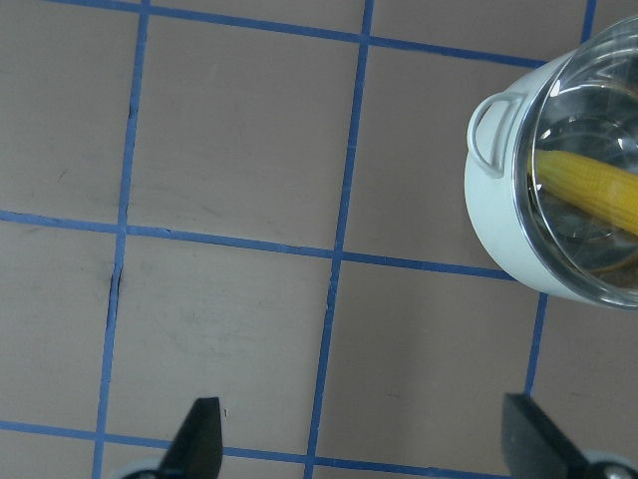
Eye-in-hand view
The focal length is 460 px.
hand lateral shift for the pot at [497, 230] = 16 cm to the right
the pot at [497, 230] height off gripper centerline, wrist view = 4 cm up
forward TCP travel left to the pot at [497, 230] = 28 cm
